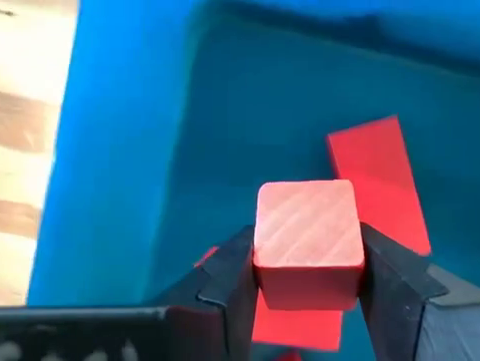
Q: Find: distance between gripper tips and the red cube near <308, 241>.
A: 23 mm
